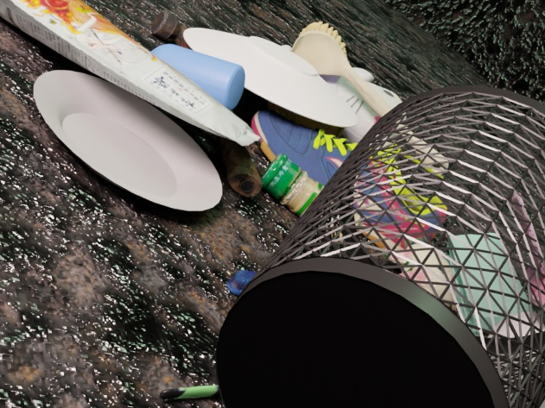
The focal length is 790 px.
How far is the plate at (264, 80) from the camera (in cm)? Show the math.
Edge pixels: (186, 28), (356, 124)
True size across the view ≈ 23.0 cm
Size in pixels = sqrt((356 - 186)^2 + (124 - 28)^2) = 195 px
Distance from the camera = focal length * true size / size in pixels = 790 * 23.0 / 195 = 93.2 cm
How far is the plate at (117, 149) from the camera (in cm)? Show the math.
Edge pixels: (36, 80), (219, 202)
True size across the view ≈ 18.1 cm
Size in pixels = sqrt((219 - 36)^2 + (202 - 80)^2) = 220 px
Distance from the camera = focal length * true size / size in pixels = 790 * 18.1 / 220 = 65.0 cm
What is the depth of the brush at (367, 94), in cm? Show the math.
Edge pixels: (317, 21), (432, 171)
True size across the view ≈ 24.5 cm
Size in pixels = sqrt((432 - 317)^2 + (171 - 21)^2) = 189 px
Distance from the camera = focal length * true size / size in pixels = 790 * 24.5 / 189 = 102.4 cm
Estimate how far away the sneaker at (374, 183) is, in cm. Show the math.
Edge pixels: (254, 130), (448, 162)
True size across the view ≈ 22.0 cm
Size in pixels = sqrt((448 - 254)^2 + (162 - 130)^2) = 197 px
Distance from the camera = focal length * true size / size in pixels = 790 * 22.0 / 197 = 88.2 cm
